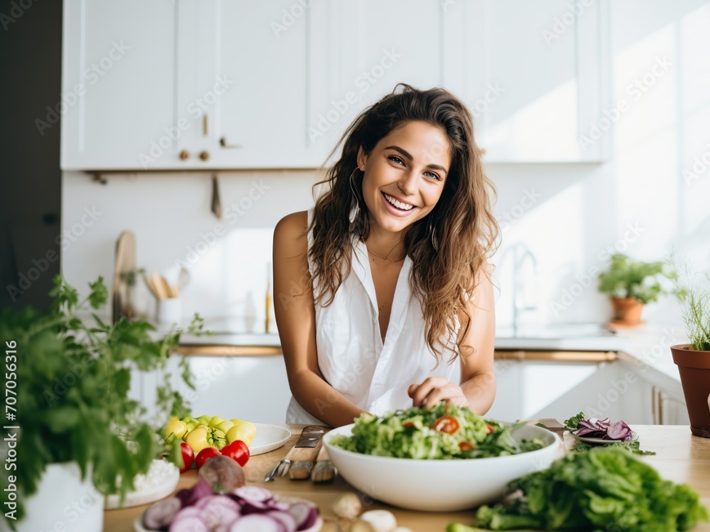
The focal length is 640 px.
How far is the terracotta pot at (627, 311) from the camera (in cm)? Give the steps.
Edge pixels: (612, 305), (644, 305)
True size ~ 15.2 cm
Size in the image = 644 - 612 = 32 px
Depth = focal length * true size / size in the image = 640 * 15.2 / 32 = 304.0 cm
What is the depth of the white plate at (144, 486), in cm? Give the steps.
Edge pixels: (108, 509), (168, 462)
True size ~ 10.2 cm
Size in the image = sqrt((168 - 108)**2 + (509 - 462)**2) = 76 px
Depth = focal length * true size / size in the image = 640 * 10.2 / 76 = 85.9 cm
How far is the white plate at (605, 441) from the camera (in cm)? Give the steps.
Edge pixels: (578, 440), (639, 437)
True size ~ 10.4 cm
Size in the image = sqrt((639 - 578)**2 + (440 - 437)**2) = 61 px
Depth = focal length * true size / size in the image = 640 * 10.4 / 61 = 109.1 cm
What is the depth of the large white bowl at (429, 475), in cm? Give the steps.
Edge pixels: (326, 449), (563, 451)
True size ~ 29.5 cm
Size in the image = sqrt((563 - 326)**2 + (451 - 449)**2) = 237 px
Depth = focal length * true size / size in the image = 640 * 29.5 / 237 = 79.7 cm
